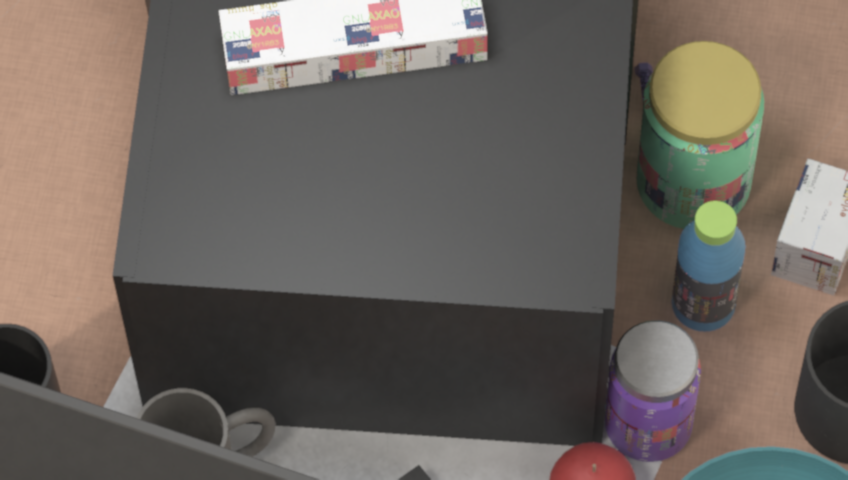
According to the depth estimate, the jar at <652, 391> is 2.3 metres from the camera.
